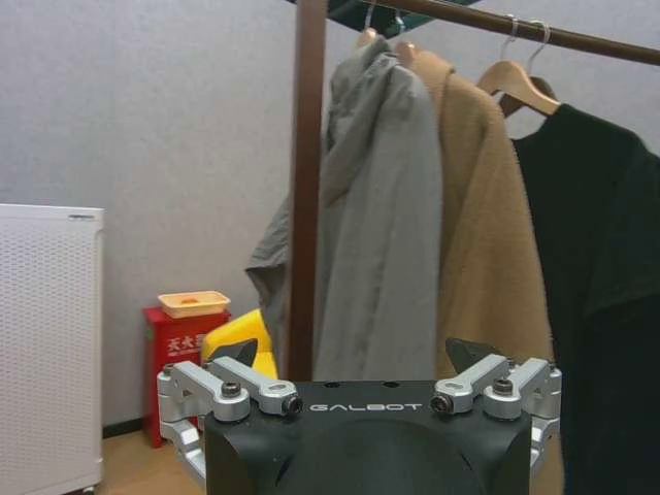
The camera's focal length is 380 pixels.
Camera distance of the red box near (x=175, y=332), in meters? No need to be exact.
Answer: around 1.66 meters
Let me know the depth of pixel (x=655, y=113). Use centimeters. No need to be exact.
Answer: around 128 centimeters
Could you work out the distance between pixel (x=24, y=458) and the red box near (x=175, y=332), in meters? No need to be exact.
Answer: around 0.63 meters
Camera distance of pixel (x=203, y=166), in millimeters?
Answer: around 1901 millimeters
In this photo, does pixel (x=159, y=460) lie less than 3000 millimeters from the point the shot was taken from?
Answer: yes
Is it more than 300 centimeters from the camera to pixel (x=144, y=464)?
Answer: no
